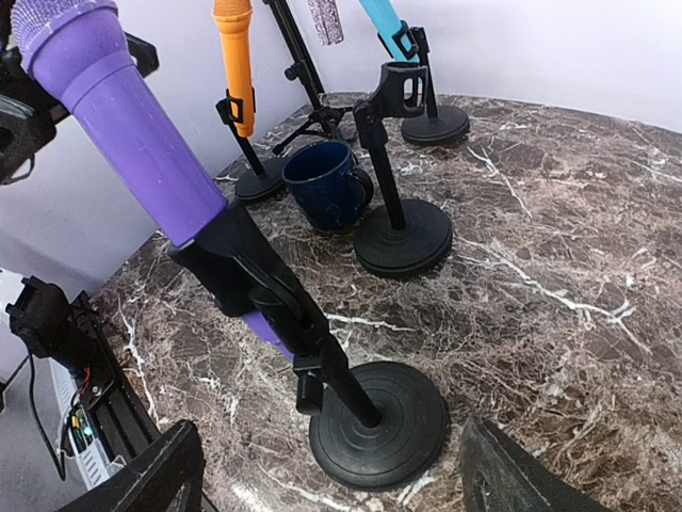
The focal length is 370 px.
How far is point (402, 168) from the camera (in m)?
0.502
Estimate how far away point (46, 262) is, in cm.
54.2
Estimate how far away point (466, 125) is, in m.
0.505
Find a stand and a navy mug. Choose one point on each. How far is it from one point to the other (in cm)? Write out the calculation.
Stand: pixel (403, 239), depth ~ 37.9 cm
Navy mug: pixel (333, 191), depth ~ 41.3 cm
Offset across the image ~ 9.3 cm
Depth offset = 41.3 - 37.9 = 3.4 cm
Total distance = sqrt(offset across the image**2 + depth offset**2) = sqrt(9.3**2 + 3.4**2) = 9.9 cm
